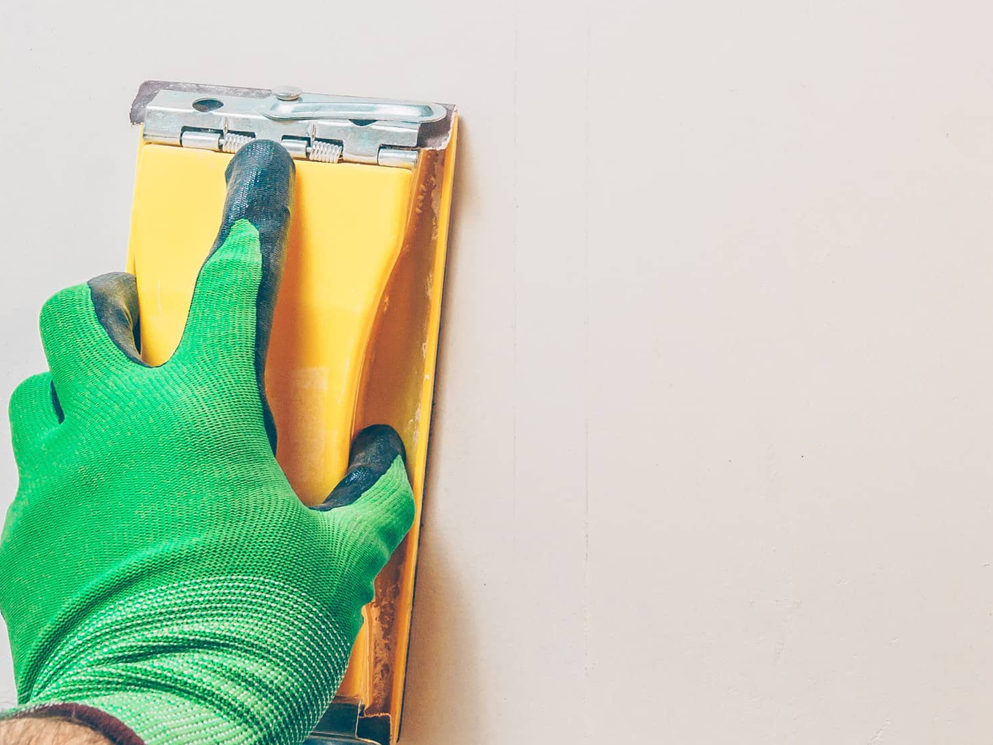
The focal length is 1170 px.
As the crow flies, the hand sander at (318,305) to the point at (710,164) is 121 millimetres.
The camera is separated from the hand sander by 331 millimetres.
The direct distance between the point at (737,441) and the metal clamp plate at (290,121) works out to 161 millimetres.
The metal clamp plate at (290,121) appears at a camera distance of 342 millimetres.
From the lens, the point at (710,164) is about 350 millimetres away.
